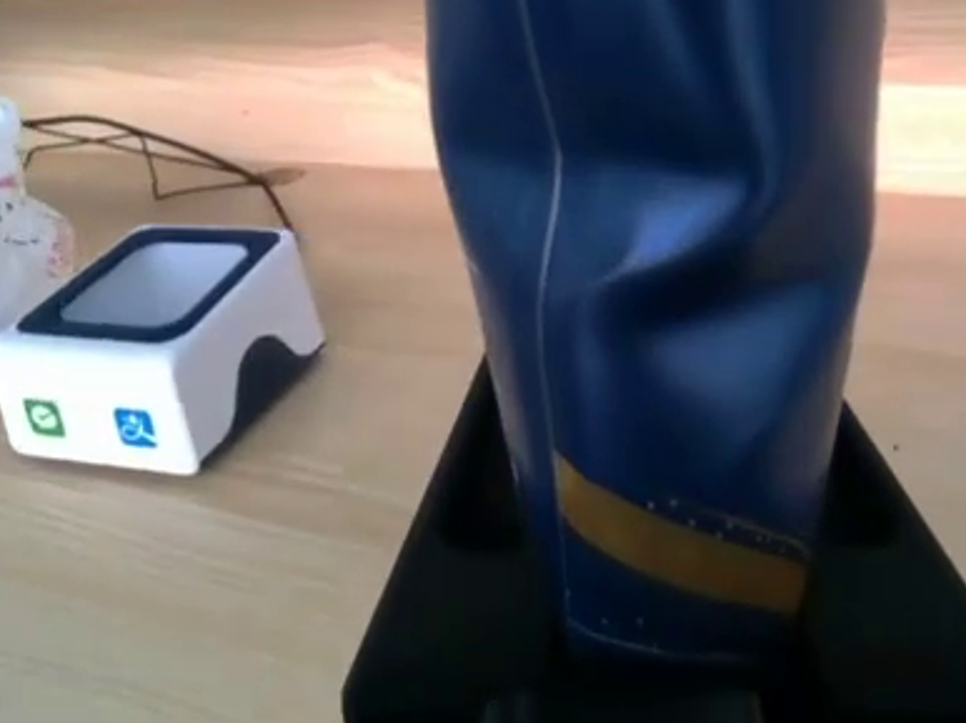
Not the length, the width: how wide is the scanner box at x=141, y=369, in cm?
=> Looks like 14.5cm.
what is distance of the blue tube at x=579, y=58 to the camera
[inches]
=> The depth is 2.0in.
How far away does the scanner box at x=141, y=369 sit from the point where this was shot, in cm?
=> Estimated at 32.0cm.
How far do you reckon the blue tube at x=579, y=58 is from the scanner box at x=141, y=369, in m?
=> That's roughly 0.320m.
